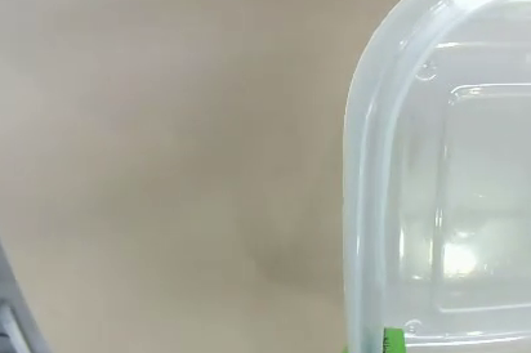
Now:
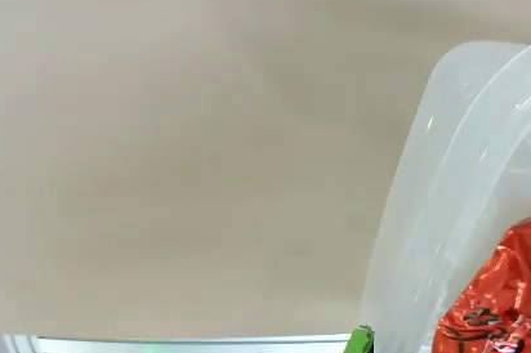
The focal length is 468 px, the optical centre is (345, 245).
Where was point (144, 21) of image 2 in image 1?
out of view
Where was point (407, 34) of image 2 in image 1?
out of view
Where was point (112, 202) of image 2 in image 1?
out of view
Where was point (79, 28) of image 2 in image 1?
out of view
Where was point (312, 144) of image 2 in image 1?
out of view
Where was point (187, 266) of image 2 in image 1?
out of view
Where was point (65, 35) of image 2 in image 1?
out of view
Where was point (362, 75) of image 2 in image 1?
out of view
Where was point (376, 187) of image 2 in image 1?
out of view
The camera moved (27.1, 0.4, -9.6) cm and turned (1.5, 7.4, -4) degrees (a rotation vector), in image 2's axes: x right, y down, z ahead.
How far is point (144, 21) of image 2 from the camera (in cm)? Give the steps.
Same point in image 1: out of view, so can't triangulate
Depth ≈ 25.7 cm
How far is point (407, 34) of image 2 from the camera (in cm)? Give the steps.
Same point in image 1: out of view, so can't triangulate
Depth ≈ 28.8 cm
